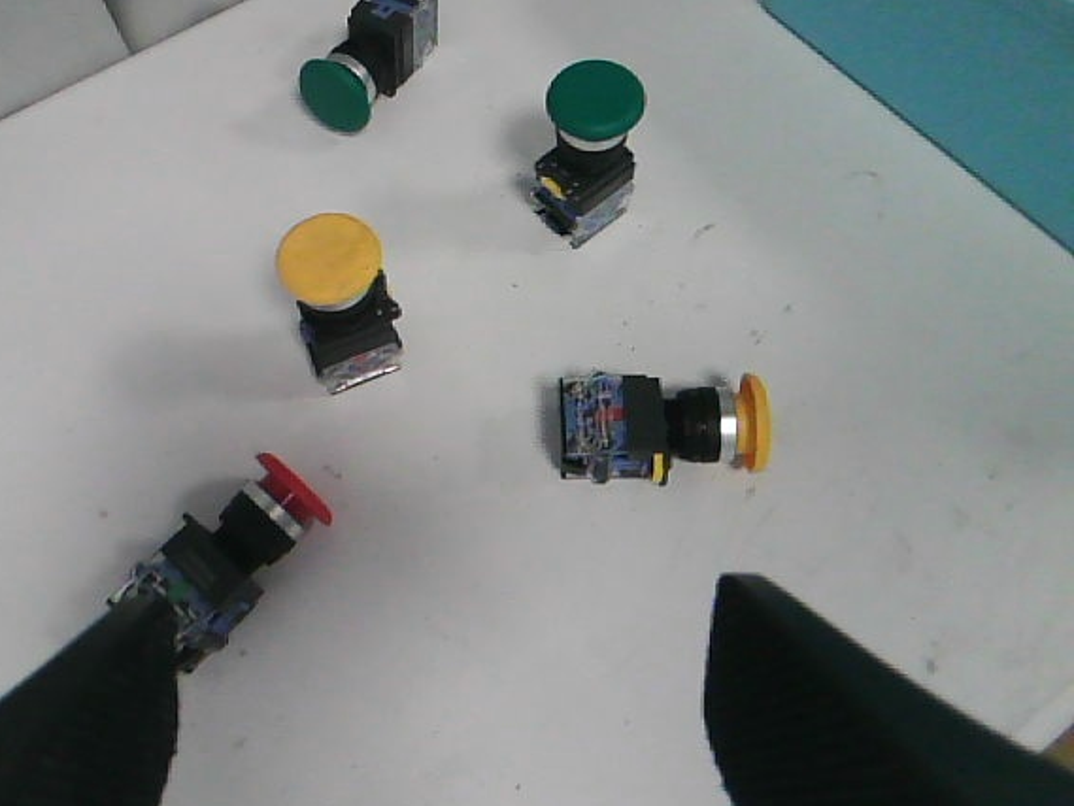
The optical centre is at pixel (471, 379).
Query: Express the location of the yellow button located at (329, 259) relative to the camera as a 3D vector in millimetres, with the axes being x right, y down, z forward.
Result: (-50, -42, 325)
